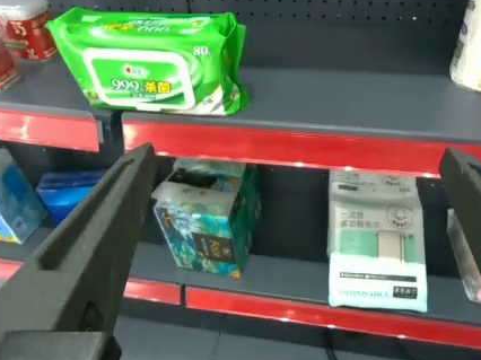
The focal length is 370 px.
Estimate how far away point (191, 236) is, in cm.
69.5
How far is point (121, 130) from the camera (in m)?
0.49
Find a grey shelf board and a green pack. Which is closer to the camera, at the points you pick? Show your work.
Grey shelf board: at (339, 79), depth ≈ 49.5 cm
Green pack: at (151, 62), depth ≈ 38.8 cm
Comparison: 38.8 < 49.5
Closer: green pack
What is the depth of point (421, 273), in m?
0.67
